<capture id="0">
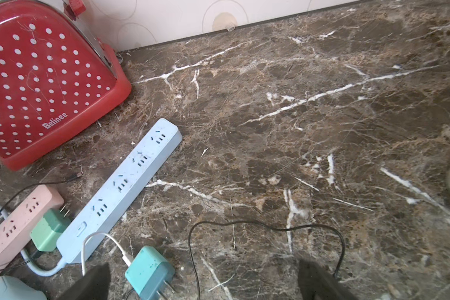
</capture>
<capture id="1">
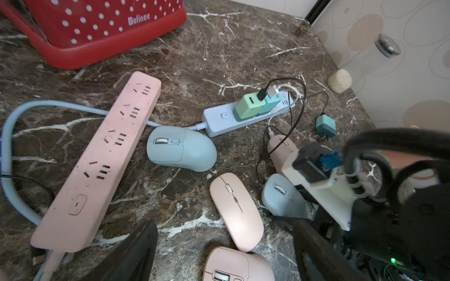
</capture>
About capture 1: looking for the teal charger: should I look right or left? Right.
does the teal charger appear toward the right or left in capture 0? Left.
